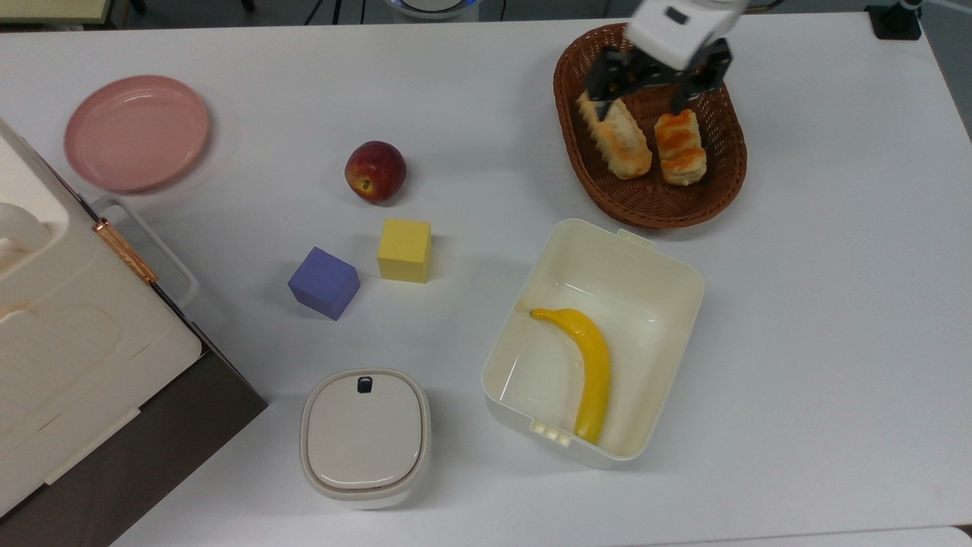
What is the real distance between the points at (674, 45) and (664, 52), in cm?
1.0
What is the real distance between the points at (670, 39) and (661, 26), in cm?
1.5
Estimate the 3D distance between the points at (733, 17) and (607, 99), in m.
0.169
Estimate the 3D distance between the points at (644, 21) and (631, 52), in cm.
11.3
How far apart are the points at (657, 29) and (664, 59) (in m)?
0.027
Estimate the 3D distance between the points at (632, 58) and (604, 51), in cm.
3.0
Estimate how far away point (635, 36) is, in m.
0.600
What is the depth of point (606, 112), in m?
0.773
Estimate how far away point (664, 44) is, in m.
0.591
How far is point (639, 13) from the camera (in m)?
0.596
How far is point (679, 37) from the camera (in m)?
0.589
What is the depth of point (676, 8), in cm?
60.5
